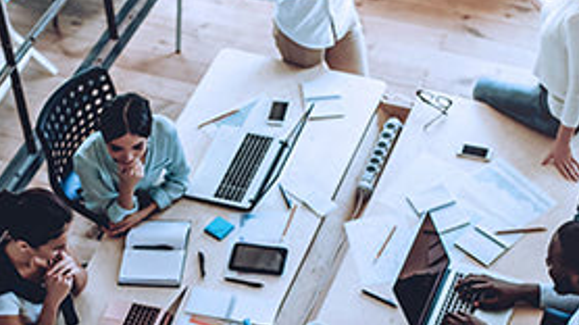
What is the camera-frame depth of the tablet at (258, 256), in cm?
358.4
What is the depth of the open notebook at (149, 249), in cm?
362.3
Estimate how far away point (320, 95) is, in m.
4.203
